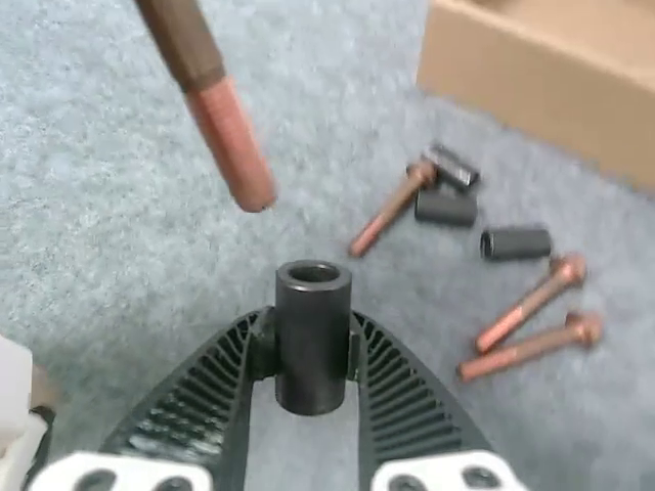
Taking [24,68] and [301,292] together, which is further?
[24,68]

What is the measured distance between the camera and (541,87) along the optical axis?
0.278 meters

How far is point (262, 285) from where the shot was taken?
263mm

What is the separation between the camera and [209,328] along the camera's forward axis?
251 mm

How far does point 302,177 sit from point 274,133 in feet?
0.142

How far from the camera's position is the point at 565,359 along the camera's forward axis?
0.240 meters

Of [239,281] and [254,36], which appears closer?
[239,281]

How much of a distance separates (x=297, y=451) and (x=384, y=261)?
0.112 meters

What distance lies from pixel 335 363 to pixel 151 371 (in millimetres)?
156

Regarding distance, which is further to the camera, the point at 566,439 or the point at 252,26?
the point at 252,26

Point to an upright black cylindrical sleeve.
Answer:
(312, 339)

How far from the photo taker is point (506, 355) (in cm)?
23.2

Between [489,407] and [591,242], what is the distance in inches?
4.65

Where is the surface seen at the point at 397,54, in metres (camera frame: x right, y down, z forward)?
(0.046, -0.147, 0.355)

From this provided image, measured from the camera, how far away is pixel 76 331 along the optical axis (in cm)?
25.1

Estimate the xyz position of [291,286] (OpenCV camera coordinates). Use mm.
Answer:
(-12, 10, 116)

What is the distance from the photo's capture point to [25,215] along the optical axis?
0.950 ft

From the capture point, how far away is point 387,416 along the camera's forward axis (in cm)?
9.1
